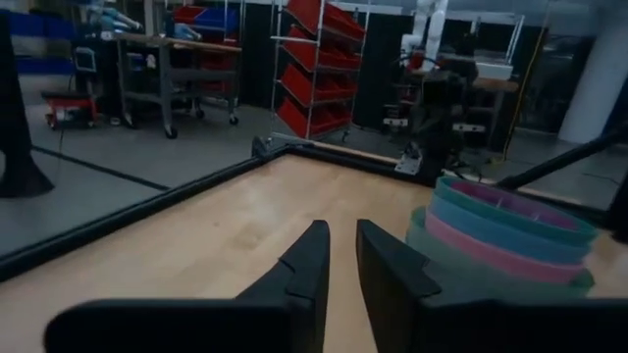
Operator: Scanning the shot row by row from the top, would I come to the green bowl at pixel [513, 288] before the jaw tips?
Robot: no
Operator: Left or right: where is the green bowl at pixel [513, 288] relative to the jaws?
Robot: right
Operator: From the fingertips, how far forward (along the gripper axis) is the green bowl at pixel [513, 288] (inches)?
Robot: approximately 4.7 inches
